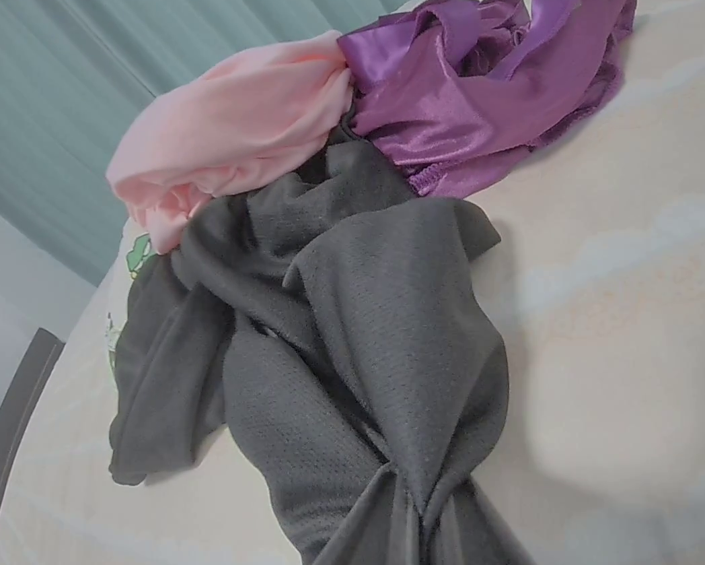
depth order the surface at column 444, row 479 vs the surface at column 534, row 207 - farther ... The surface at column 534, row 207.
depth order the surface at column 426, row 85 vs the surface at column 607, row 411 - farther ... The surface at column 426, row 85.
depth order the surface at column 634, row 102 vs the surface at column 208, row 103 - farther ... The surface at column 208, row 103.
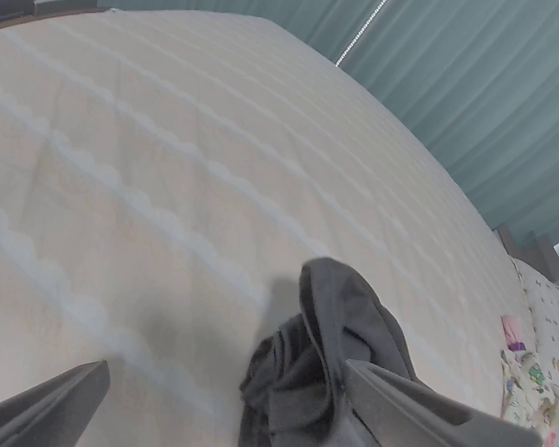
depth order the surface at column 343, row 219 vs the surface at column 246, row 87 - farther ... The surface at column 246, row 87.
depth order the surface at column 8, row 265 vs the surface at column 288, row 90 - farther ... The surface at column 288, row 90.
depth order the surface at column 281, row 276 vs the surface at column 112, row 208 - farther ... The surface at column 281, row 276.
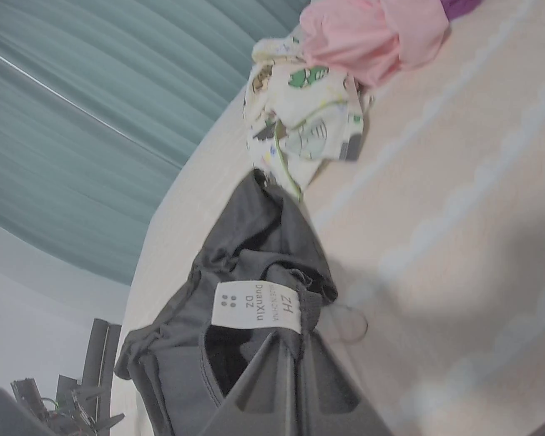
depth order the surface at column 317, row 231 vs the surface at column 396, row 256 - farther ... The surface at column 317, row 231.
depth order the surface at column 460, row 118 vs the surface at column 159, row 169 - farther ... The surface at column 159, row 169.
depth order the surface at column 461, row 311 vs the surface at column 169, row 201 - farther ... The surface at column 169, row 201.
